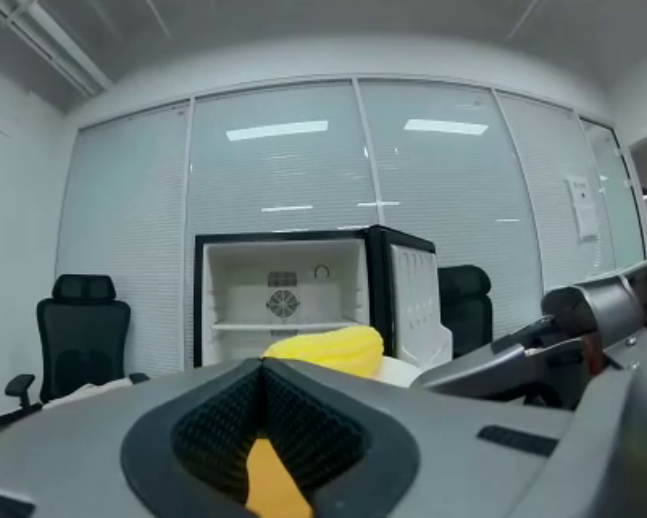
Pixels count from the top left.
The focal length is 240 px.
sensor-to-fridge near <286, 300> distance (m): 0.69
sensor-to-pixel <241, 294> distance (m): 0.67
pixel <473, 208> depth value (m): 1.30
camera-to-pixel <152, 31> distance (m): 1.25
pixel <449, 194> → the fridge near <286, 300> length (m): 1.10
